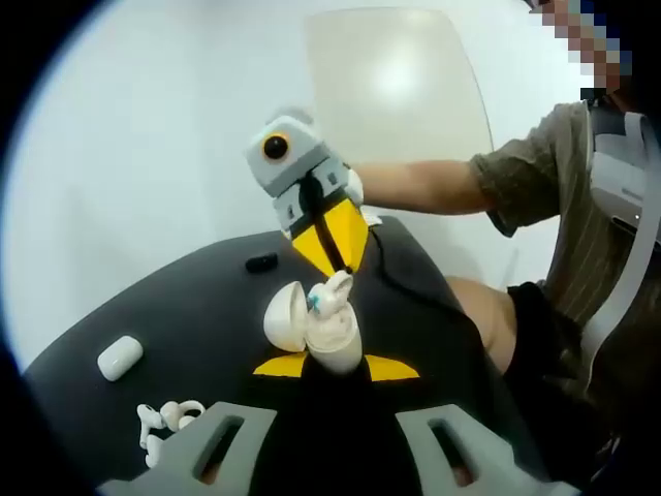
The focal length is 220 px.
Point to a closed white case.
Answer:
(121,355)

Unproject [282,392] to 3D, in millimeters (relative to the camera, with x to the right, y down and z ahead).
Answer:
(-21, 52, 68)

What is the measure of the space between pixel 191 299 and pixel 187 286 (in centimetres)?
7.4

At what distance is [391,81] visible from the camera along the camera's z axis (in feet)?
1.791

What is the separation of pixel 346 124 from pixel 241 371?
2.339ft

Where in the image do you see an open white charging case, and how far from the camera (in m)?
(333,339), 0.098 m

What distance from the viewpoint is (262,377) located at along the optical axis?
3.05 inches

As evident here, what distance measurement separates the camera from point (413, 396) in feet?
0.206

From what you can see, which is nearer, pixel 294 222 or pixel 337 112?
pixel 294 222

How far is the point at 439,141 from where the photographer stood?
1.954ft

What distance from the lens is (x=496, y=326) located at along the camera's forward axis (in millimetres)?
224

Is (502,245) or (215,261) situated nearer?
(215,261)

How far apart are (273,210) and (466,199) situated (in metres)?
0.646

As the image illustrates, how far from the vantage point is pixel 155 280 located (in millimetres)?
387

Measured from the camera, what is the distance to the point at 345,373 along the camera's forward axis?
0.098 m

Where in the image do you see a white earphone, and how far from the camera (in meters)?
[327, 298], 0.110 meters

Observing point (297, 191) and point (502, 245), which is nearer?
point (297, 191)

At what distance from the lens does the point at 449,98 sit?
20.98 inches

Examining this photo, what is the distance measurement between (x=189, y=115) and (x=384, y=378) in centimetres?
101.6

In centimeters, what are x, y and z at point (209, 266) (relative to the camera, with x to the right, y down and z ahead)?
(-28.9, 2.7, 42.1)
